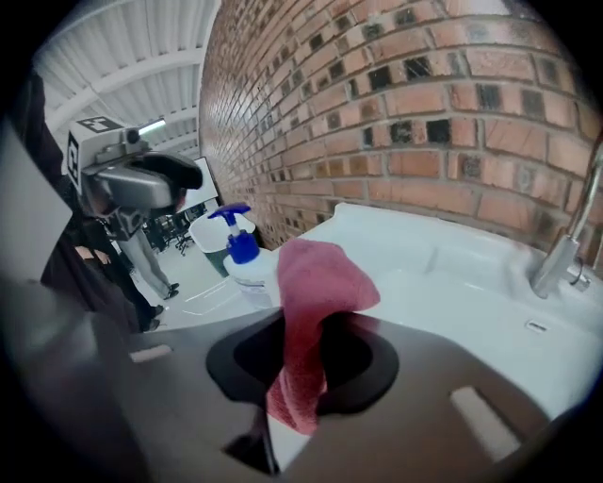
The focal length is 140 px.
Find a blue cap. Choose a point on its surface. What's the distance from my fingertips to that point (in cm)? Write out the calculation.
Where the fingertips would meet: pixel (294, 305), depth ≈ 10.7 cm
Blue cap: pixel (241, 247), depth ≈ 12.7 cm
Ahead = object depth - fingertip depth = 12.7 - 10.7 = 2.0 cm
Right of the fingertips ≈ -5.1 cm
Down from the fingertips ≈ -4.4 cm
Distance = √(ahead² + right² + down²) = √(2.0² + (-5.1)² + (-4.4)²) = 7.0 cm
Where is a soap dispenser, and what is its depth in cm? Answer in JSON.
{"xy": [250, 264], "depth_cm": 13.2}
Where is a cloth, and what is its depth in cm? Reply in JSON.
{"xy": [321, 282], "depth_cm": 8.4}
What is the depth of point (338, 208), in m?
0.416
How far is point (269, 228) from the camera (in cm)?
109.9
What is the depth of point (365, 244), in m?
0.295
